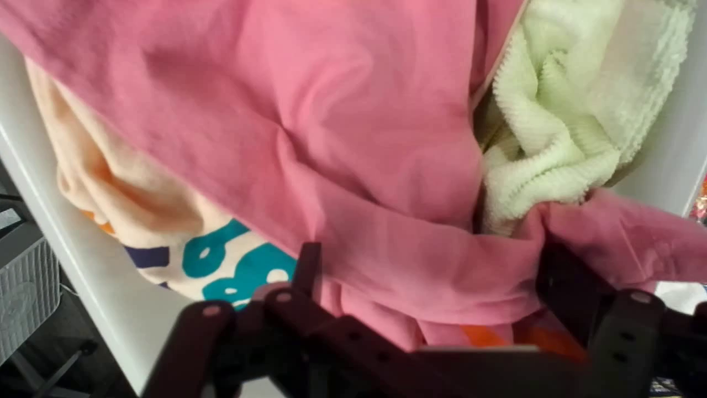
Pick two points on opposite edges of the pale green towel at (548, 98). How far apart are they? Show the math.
Real size ≈ 5.6 cm
Opposite edges: (494, 76), (645, 138)
Size in the image = √((645 - 494)² + (138 - 76)²) = 163 px
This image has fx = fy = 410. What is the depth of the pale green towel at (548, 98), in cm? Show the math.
Depth = focal length · real size / size in the image = 410 · 5.6 / 163 = 14.1 cm
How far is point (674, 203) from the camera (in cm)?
14.4
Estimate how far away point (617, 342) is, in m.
0.09
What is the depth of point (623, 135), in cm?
14.5
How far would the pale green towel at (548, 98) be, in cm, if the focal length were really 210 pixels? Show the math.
Depth = focal length · real size / size in the image = 210 · 5.6 / 163 = 7.2 cm
